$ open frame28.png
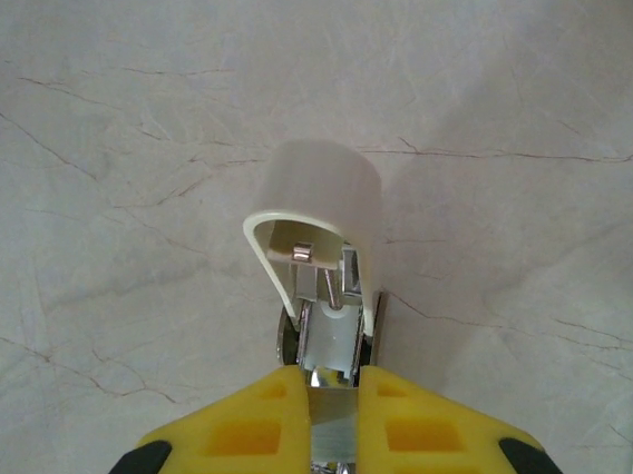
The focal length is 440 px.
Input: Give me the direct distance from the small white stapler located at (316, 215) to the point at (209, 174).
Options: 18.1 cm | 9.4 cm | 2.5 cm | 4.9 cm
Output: 9.4 cm
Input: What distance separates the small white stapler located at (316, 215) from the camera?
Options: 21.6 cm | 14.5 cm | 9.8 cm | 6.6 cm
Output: 6.6 cm
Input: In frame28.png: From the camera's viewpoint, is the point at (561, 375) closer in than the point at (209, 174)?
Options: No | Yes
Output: Yes
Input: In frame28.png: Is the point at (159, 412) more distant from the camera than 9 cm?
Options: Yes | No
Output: Yes
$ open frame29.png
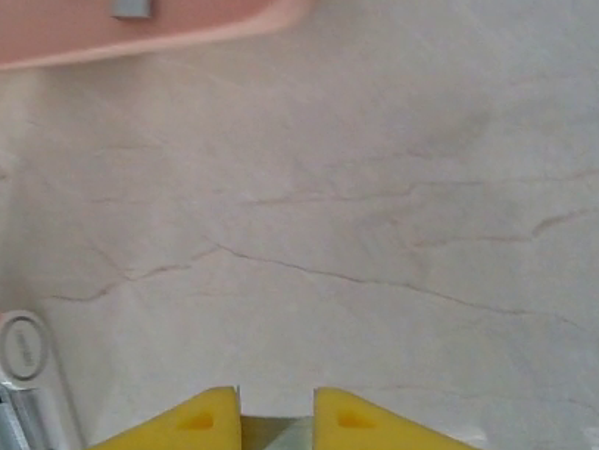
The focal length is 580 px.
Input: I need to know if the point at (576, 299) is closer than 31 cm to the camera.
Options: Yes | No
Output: Yes
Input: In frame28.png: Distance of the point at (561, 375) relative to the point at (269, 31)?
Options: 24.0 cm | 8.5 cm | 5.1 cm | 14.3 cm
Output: 14.3 cm
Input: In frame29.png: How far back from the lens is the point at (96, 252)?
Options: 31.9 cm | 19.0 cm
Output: 19.0 cm
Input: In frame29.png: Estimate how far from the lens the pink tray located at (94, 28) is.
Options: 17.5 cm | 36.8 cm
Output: 17.5 cm
